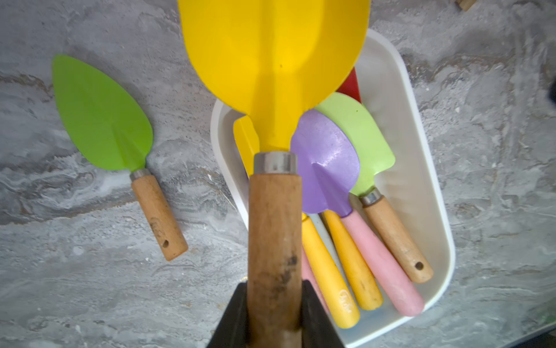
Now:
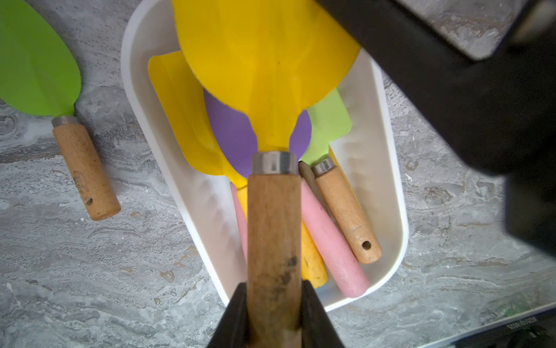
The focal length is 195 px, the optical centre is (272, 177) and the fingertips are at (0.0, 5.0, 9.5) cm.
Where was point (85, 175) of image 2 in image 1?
[161, 220]
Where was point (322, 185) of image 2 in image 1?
[372, 213]
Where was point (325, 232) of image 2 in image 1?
[380, 257]
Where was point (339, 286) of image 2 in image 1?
[396, 306]
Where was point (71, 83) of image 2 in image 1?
[144, 140]
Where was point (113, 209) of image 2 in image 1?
[184, 249]
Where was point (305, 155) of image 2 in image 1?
[353, 189]
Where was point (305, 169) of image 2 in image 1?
[352, 199]
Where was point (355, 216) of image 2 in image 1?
[406, 239]
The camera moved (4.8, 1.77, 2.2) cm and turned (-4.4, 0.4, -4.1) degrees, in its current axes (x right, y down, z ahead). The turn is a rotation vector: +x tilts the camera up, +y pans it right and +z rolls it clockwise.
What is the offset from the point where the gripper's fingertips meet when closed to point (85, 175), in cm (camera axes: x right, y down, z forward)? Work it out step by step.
In image 1: (161, 220)
Lens distortion: small
Without the rotation = (161, 220) rotated by (4.4, -0.4, 4.1) degrees = (158, 197)
Disparity in x = 158 - 85 = 73 px
Pixels from centre = 158 - 272 = -114 px
Depth = (focal length * move right - pixels from centre * move ahead) / disparity = (195 * 4.8 - (-114) * 2.2) / 73 = (936 - (-250.8)) / 73 = 1186.8 / 73 = 16.3 cm
Right of the camera = (x - centre x) * depth / focal length = (85 - 272) * 16.3 / 195 = -15.6 cm
Down from the camera = (y - centre y) * depth / focal length = (175 - 177) * 16.3 / 195 = -0.2 cm
From the fingertips = (right, down, depth) - fingertips = (-15.6, -0.2, 16.3) - (0.0, 5.0, 9.5) = (-15.6, -5.2, 6.8) cm
Between the fingers? no
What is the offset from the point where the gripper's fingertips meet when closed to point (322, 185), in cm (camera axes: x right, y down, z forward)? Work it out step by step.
In image 1: (372, 213)
Lens distortion: small
Without the rotation = (372, 213) rotated by (4.4, -0.4, 4.1) degrees = (367, 204)
Disparity in x = 367 - 322 = 45 px
Pixels from centre = 367 - 272 = 95 px
Depth = (focal length * move right - pixels from centre * move ahead) / disparity = (195 * 4.8 - 95 * 2.2) / 45 = (936 - 209) / 45 = 727 / 45 = 16.2 cm
Right of the camera = (x - centre x) * depth / focal length = (322 - 272) * 16.2 / 195 = 4.2 cm
Down from the camera = (y - centre y) * depth / focal length = (185 - 177) * 16.2 / 195 = 0.7 cm
From the fingertips = (right, down, depth) - fingertips = (4.2, 0.7, 16.2) - (0.0, 5.0, 9.5) = (4.2, -4.3, 6.7) cm
Between the fingers? no
